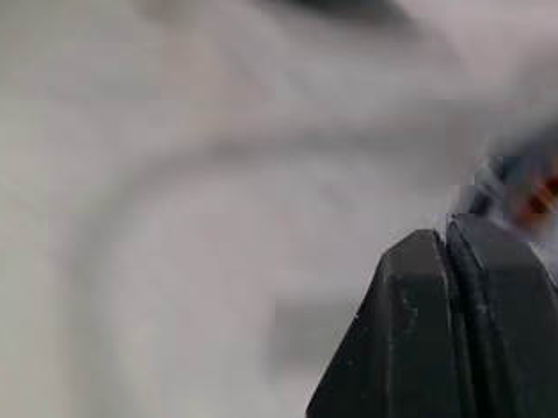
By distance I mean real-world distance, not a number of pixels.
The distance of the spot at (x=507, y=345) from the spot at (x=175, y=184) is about 121 mm.
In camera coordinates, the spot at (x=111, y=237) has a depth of 172 mm.
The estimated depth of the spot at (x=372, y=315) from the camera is 75 mm.
